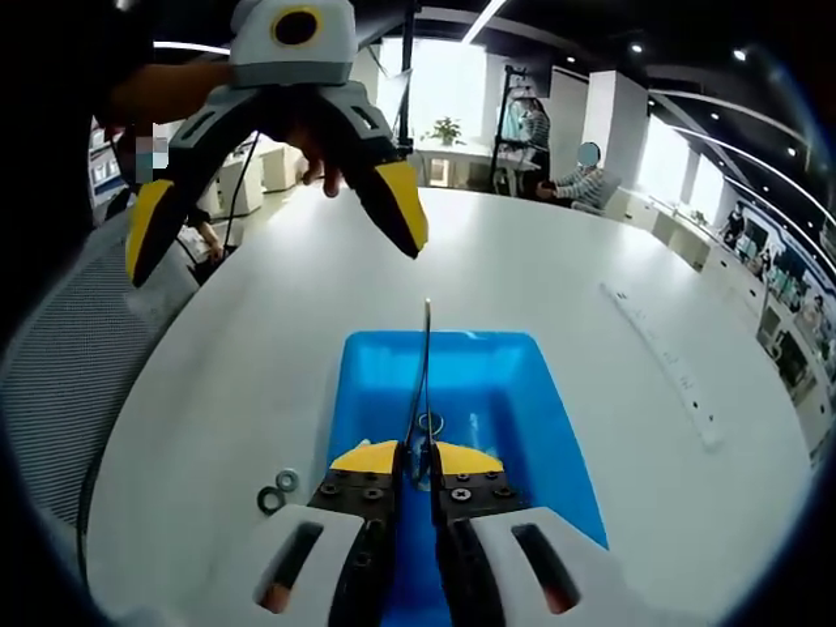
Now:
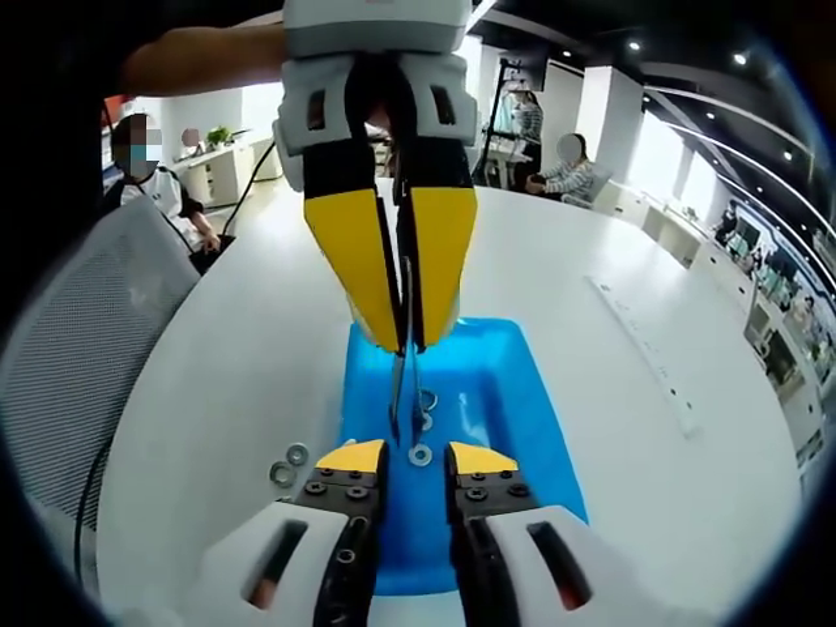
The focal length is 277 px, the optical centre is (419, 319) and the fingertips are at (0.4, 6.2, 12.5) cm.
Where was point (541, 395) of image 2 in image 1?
[560, 417]
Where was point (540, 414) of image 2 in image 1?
[558, 438]
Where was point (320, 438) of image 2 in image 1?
[313, 462]
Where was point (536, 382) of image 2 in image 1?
[553, 399]
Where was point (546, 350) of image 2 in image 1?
[563, 364]
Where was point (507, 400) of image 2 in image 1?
[522, 420]
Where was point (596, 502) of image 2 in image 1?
[616, 522]
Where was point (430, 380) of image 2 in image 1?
[437, 401]
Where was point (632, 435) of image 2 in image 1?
[654, 451]
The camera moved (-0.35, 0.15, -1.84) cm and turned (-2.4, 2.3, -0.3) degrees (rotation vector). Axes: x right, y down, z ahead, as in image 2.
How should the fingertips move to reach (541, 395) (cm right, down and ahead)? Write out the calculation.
Match in image 1: (560, 417)
Lens distortion: too large to triangulate
Estimated depth ≈ 15.5 cm
Right of the camera ≈ 7.5 cm
Down from the camera ≈ 4.7 cm
Offset = (right, down, depth) − fingertips = (7.5, 4.7, 15.5) − (0.4, 6.2, 12.5) = (7.1, -1.5, 3.0) cm
If I closed now, would that point be between the fingertips? no
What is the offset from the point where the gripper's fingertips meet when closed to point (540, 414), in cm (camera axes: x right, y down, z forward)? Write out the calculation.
Match in image 1: (558, 438)
Lens distortion: too large to triangulate
Estimated depth ≈ 15.2 cm
Right of the camera ≈ 7.4 cm
Down from the camera ≈ 5.9 cm
Offset = (right, down, depth) − fingertips = (7.4, 5.9, 15.2) − (0.4, 6.2, 12.5) = (7.0, -0.3, 2.7) cm
If I closed now, would that point be between the fingertips? no
